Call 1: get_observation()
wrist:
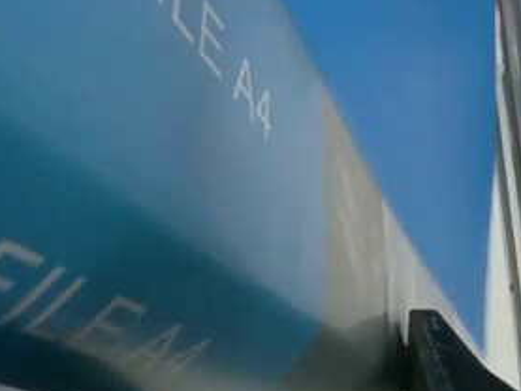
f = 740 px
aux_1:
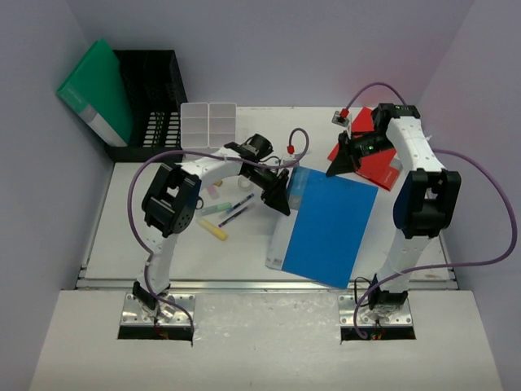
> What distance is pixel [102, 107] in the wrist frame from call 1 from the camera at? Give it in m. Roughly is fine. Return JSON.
{"result_m": 0.06}
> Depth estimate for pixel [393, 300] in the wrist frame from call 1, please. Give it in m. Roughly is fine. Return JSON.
{"result_m": 0.13}
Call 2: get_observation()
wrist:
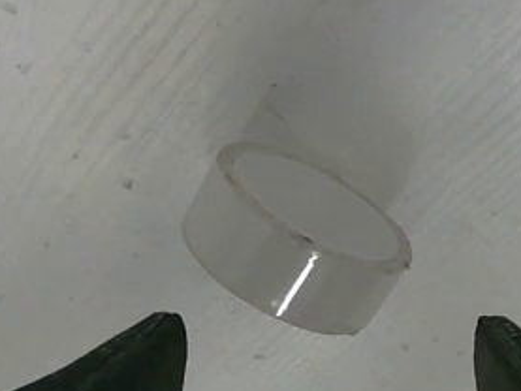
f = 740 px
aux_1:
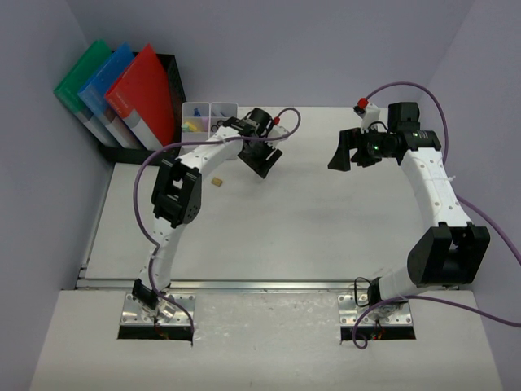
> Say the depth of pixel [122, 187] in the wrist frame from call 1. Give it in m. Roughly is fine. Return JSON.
{"result_m": 0.06}
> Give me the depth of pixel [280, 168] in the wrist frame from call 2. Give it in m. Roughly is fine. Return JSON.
{"result_m": 0.18}
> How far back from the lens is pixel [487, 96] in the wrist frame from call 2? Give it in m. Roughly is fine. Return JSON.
{"result_m": 0.18}
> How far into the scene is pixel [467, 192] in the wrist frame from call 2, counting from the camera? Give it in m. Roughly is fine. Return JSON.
{"result_m": 0.19}
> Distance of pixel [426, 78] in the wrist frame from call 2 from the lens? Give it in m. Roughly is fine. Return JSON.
{"result_m": 0.18}
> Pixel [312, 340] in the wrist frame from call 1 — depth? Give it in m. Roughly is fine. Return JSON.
{"result_m": 0.10}
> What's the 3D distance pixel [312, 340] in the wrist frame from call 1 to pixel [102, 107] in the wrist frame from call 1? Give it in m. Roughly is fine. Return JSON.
{"result_m": 0.05}
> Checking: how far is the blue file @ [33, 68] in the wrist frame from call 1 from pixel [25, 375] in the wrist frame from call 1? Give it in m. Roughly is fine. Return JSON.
{"result_m": 0.03}
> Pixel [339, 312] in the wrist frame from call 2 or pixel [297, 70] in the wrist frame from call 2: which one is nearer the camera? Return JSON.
{"result": "pixel [339, 312] in the wrist frame from call 2"}
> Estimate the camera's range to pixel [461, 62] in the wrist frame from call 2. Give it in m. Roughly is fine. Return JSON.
{"result_m": 0.18}
